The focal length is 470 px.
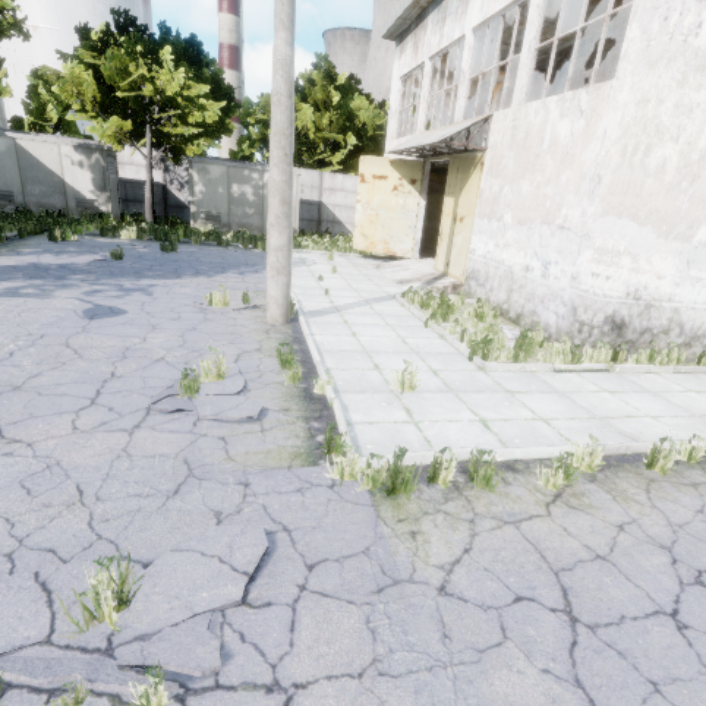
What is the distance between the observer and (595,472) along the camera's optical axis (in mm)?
5310

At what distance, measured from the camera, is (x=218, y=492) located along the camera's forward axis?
4.47 metres

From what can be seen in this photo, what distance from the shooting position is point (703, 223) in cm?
923

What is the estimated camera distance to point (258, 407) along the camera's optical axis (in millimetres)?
6070

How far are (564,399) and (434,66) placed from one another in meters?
19.4

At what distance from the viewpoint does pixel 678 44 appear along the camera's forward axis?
316 inches

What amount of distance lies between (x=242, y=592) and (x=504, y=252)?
39.1 ft

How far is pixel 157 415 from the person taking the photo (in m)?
5.88

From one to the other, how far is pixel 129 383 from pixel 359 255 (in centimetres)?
1697

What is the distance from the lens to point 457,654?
2.93 meters

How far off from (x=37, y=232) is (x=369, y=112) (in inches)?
824

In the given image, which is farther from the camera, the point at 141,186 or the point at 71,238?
the point at 141,186

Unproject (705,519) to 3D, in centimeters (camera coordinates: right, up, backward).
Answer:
(374, -176, -454)

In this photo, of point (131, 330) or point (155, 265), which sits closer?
point (131, 330)

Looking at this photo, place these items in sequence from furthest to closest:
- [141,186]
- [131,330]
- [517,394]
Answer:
1. [141,186]
2. [131,330]
3. [517,394]

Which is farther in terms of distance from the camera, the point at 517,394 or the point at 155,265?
the point at 155,265

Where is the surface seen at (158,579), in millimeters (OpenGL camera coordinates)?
(-1396, -1655, -3405)

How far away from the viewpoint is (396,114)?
23.8 meters

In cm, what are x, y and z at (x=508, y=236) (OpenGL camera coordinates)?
(434, 316, -1288)

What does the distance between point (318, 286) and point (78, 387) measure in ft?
29.6

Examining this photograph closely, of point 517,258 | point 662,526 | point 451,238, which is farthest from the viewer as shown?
point 451,238

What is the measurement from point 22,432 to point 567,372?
8527 millimetres

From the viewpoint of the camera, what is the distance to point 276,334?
375 inches
